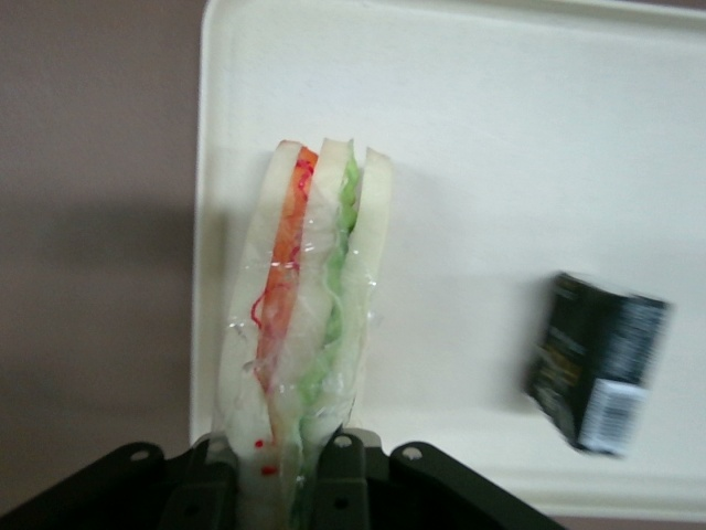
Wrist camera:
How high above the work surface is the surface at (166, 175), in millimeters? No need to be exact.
0 millimetres
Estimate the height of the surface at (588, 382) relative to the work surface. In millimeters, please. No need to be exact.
56 millimetres
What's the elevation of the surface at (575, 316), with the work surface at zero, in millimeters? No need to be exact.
34 millimetres
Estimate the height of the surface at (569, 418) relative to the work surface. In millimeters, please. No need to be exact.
49 millimetres
